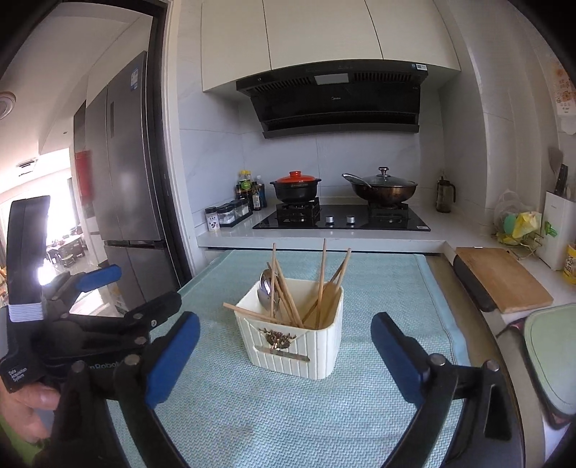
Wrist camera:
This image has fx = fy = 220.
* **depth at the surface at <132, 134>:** 81 centimeters.
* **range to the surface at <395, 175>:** 112 centimeters.
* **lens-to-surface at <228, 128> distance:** 116 centimeters.
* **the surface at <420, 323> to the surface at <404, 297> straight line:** 10 centimeters.
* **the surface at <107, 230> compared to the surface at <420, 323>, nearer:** The surface at <420, 323>.
